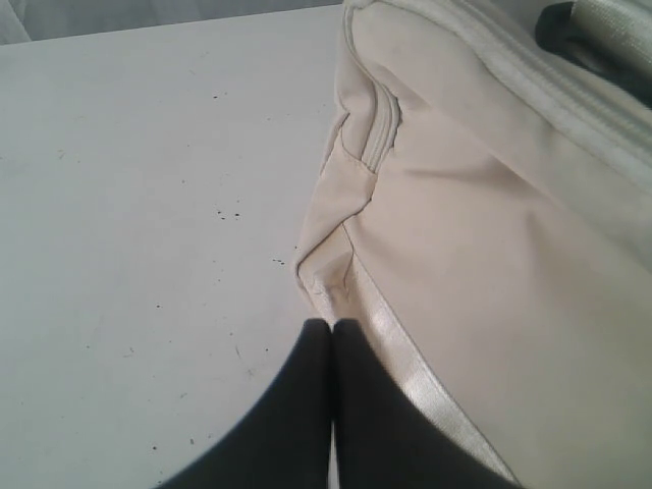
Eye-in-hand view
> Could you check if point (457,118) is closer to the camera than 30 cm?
yep
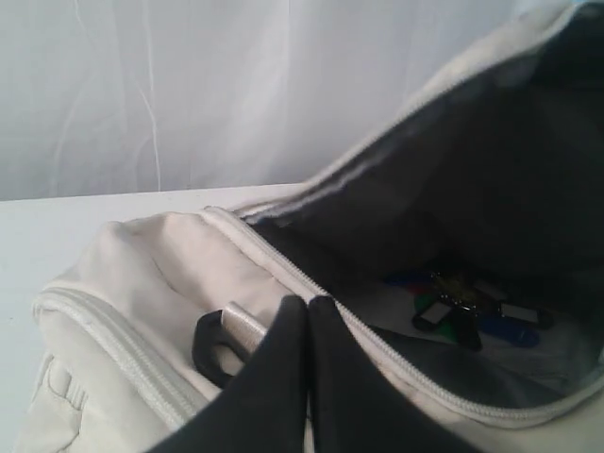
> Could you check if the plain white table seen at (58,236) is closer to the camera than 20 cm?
nope
